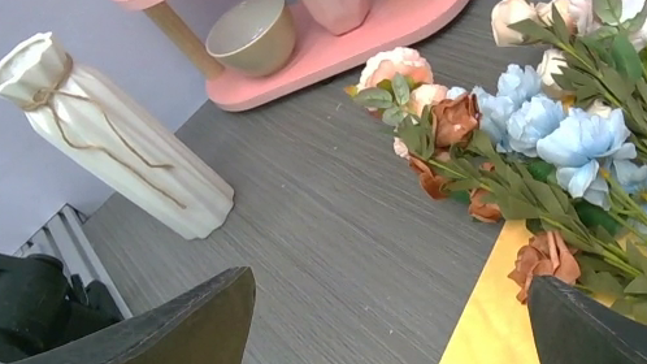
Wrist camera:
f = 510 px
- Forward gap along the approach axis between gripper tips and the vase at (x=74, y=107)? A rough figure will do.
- about 0.27 metres
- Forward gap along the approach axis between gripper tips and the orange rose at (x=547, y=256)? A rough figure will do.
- about 0.12 metres
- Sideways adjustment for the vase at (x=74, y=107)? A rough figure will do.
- 0.28 metres to the left
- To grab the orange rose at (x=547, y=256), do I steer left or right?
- right
